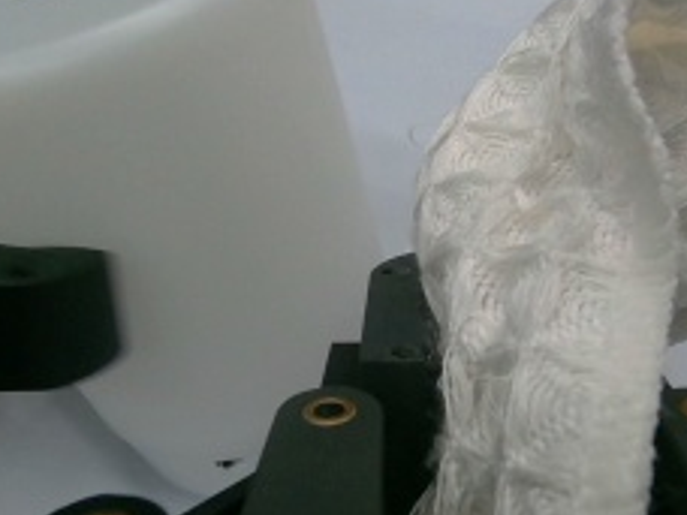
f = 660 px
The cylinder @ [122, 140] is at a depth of 10.6 cm.
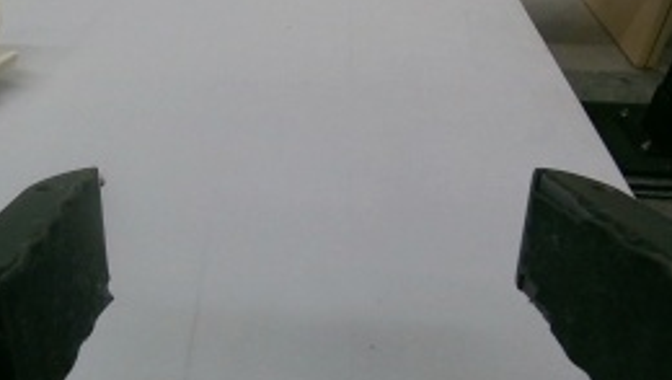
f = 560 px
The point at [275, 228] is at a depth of 20.3 cm.
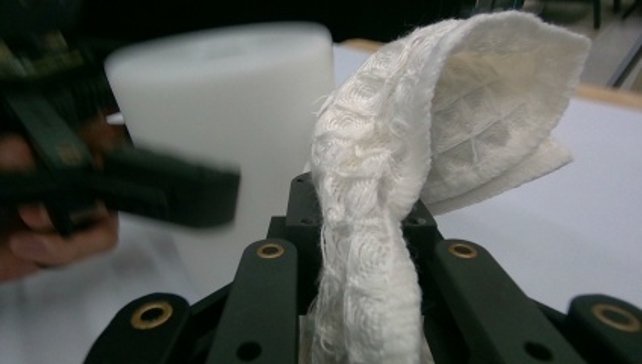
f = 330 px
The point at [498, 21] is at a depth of 8.2 cm.
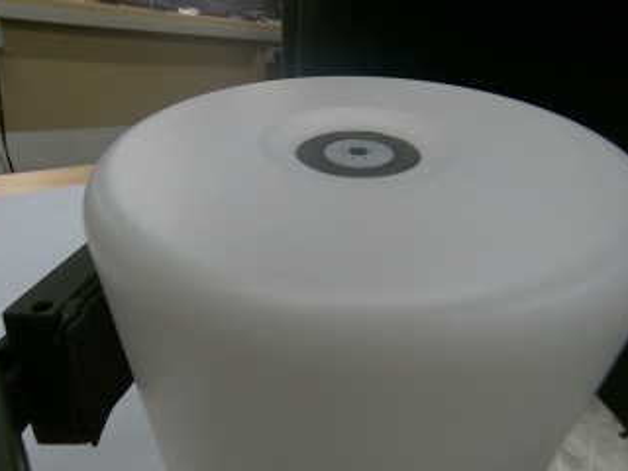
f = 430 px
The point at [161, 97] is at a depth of 160.5 cm.
